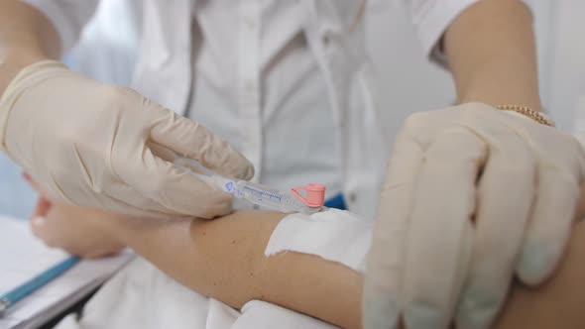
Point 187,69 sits 0.540 m from the camera.
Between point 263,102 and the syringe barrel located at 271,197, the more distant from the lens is point 263,102.
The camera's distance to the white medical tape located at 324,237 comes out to 0.342 m.
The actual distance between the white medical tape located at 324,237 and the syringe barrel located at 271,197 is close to 0.050 m.
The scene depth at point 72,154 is 0.388 m.
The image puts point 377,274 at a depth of 0.289 m.
